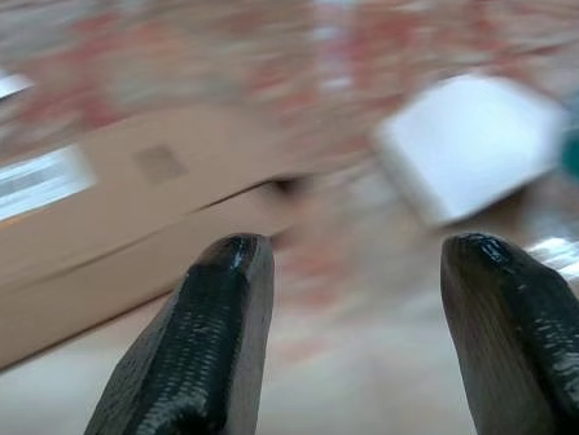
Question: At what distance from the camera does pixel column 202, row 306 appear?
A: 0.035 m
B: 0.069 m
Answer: B

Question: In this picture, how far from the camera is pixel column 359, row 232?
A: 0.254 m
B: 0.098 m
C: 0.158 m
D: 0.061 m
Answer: A

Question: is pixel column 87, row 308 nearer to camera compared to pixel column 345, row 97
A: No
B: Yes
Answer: B

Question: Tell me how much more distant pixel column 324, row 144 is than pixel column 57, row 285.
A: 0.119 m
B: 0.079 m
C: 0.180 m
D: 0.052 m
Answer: B

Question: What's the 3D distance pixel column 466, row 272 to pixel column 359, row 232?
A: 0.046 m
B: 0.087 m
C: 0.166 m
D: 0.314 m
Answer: C

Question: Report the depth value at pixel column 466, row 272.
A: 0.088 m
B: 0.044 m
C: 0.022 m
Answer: A

